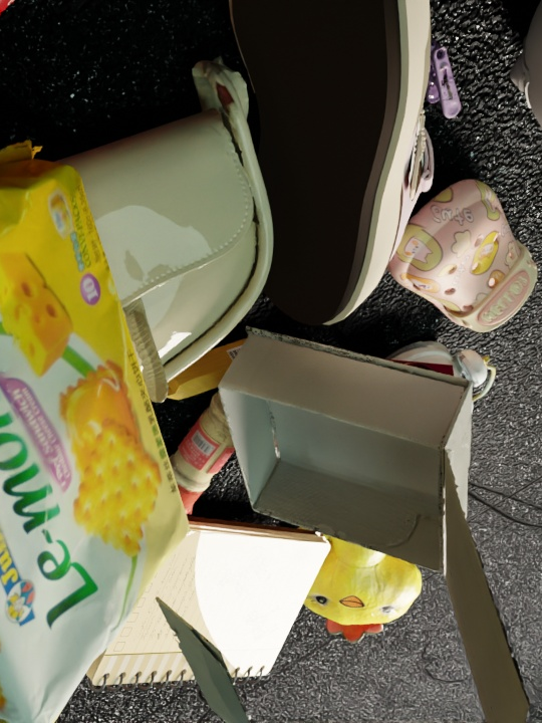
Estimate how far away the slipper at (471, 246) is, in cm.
69.7
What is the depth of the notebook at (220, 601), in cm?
83.7
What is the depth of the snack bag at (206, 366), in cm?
68.4
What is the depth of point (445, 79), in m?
0.579
